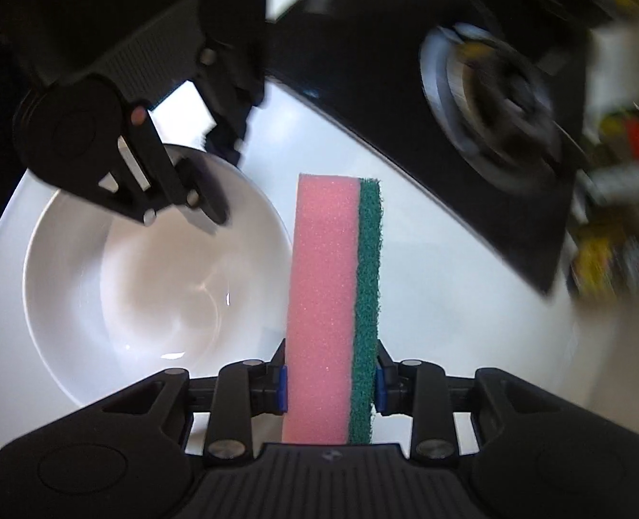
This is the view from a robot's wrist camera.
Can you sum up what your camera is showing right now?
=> My gripper is holding a sponge upright above a white surface, with a white bowl, another black gripper and a black stove nearby.
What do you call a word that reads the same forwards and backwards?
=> A word that reads the same in both directions is called a palindrome.
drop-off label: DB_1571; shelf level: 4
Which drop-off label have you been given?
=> DB_1571
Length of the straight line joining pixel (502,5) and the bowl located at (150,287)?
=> 0.530 m
